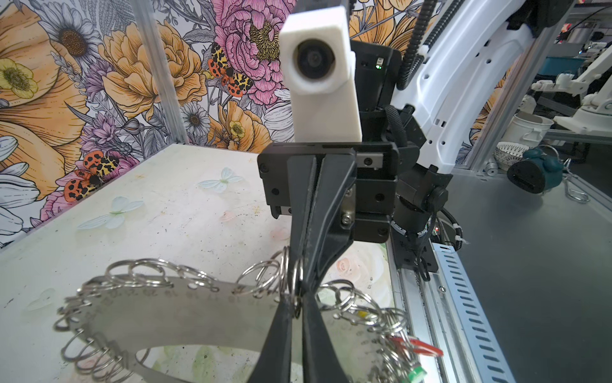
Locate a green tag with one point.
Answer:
(415, 372)

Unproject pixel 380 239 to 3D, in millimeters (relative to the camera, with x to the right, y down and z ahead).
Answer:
(62, 39, 161)

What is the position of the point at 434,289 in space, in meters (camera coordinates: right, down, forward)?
(0.225, 0.161, 0.352)

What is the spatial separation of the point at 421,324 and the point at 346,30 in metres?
0.368

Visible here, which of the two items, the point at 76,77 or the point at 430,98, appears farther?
the point at 76,77

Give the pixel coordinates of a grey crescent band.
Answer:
(166, 315)

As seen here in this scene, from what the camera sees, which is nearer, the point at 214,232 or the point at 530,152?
the point at 214,232

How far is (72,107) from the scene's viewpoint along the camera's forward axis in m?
0.509

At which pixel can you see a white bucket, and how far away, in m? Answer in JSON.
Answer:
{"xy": [530, 128], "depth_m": 0.655}

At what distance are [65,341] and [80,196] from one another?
1.298 feet

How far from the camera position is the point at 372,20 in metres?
0.535

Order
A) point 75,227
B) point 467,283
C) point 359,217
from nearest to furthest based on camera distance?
point 359,217, point 467,283, point 75,227

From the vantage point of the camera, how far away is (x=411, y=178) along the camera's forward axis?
363 mm

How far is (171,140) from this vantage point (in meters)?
0.820

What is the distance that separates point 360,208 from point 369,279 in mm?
256

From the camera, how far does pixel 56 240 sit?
0.423 m

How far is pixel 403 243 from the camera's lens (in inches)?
16.34

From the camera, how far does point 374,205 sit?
6.29 inches

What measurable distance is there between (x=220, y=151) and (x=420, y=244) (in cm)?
62.6

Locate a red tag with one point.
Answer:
(421, 348)

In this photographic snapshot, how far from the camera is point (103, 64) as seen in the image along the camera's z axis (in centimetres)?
56.2
